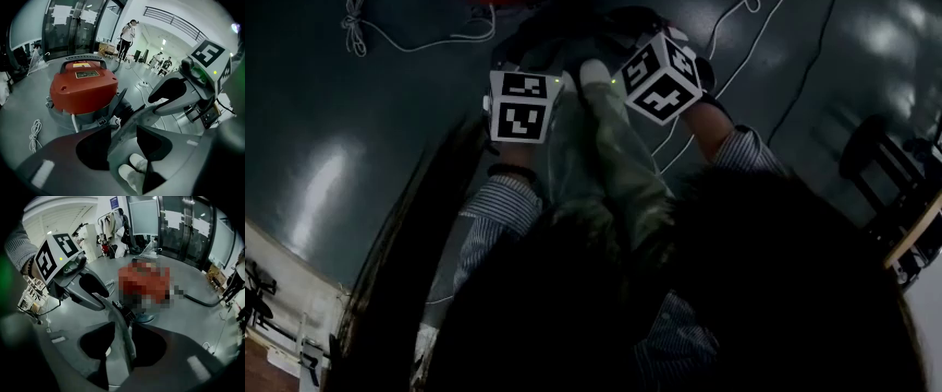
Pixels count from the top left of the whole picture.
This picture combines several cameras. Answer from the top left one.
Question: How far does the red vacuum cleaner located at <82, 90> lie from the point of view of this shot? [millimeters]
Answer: The camera is 99 millimeters from the red vacuum cleaner located at <82, 90>.

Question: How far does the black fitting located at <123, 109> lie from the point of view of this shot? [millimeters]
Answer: The camera is 159 millimeters from the black fitting located at <123, 109>.

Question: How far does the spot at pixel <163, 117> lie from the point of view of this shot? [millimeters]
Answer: The camera is 756 millimeters from the spot at pixel <163, 117>.

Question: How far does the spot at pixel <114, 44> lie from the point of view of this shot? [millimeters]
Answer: The camera is 2063 millimeters from the spot at pixel <114, 44>.

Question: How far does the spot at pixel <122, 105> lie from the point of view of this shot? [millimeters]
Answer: The camera is 163 millimeters from the spot at pixel <122, 105>.

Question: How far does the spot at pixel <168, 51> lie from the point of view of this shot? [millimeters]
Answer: The camera is 4970 millimeters from the spot at pixel <168, 51>.

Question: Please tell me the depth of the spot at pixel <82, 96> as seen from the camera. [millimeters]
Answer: 102 millimeters, roughly.

